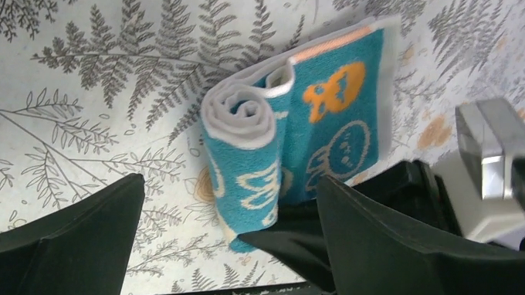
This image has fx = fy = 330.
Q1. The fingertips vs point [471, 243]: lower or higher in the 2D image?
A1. Higher.

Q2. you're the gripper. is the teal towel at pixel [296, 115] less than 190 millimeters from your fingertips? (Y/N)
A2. Y.

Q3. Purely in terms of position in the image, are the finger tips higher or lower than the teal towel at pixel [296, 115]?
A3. Lower.

